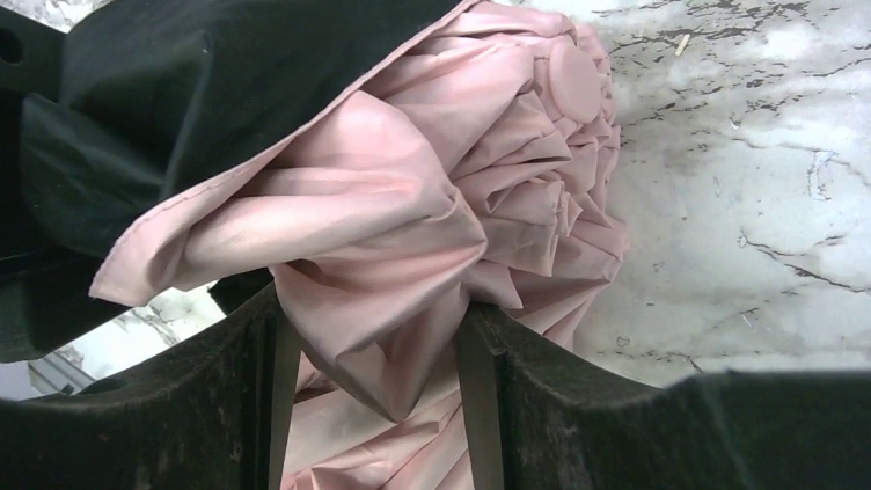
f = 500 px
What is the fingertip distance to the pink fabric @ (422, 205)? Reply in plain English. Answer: Distance from the claw tips to the pink fabric @ (422, 205) is estimated at 7.1 centimetres.
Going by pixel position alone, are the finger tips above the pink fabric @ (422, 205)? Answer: No.
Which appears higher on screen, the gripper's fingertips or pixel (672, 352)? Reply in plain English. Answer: The gripper's fingertips are higher in the picture.
